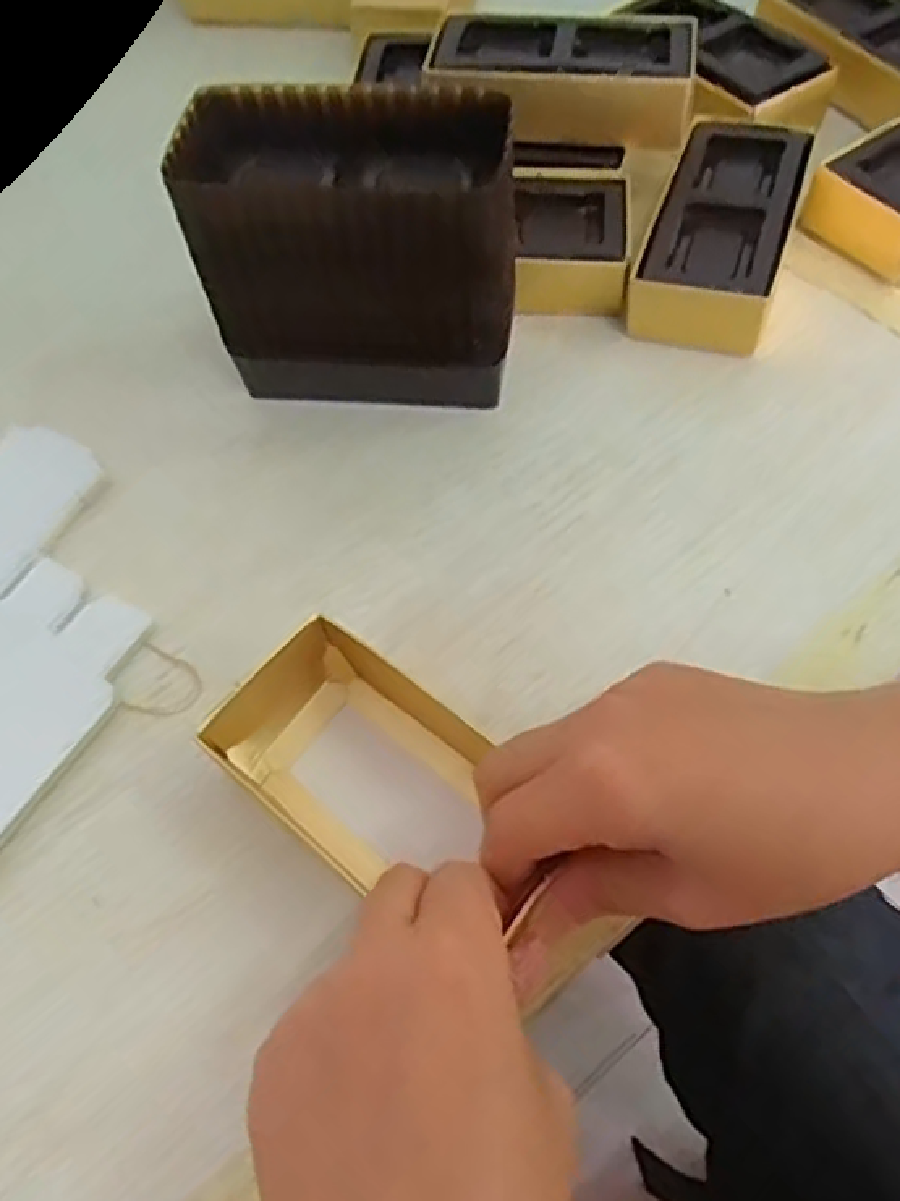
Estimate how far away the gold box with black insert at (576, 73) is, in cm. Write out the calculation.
Edges: (423, 75), (693, 85)
Physical span ≈ 12.2 cm
Span in pixels = √((693 − 423)² + (85 − 75)²) = 270 px
Focal length ≈ 920 px
Distance from the camera = focal length × physical span ÷ span in pixels = 920 × 12.2 ÷ 270 = 41.6 cm
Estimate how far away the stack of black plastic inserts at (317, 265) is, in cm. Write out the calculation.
Edges: (170, 199), (515, 202)
Physical span ≈ 13.3 cm
Span in pixels = √((515 − 170)² + (202 − 199)²) = 345 px
Distance from the camera = focal length × physical span ÷ span in pixels = 920 × 13.3 ÷ 345 = 35.5 cm
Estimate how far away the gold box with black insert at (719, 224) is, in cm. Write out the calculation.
Edges: (746, 122), (682, 347)
Physical span ≈ 10.2 cm
Span in pixels = √((746 − 682)² + (347 − 122)²) = 234 px
Distance from the camera = focal length × physical span ÷ span in pixels = 920 × 10.2 ÷ 234 = 40.1 cm
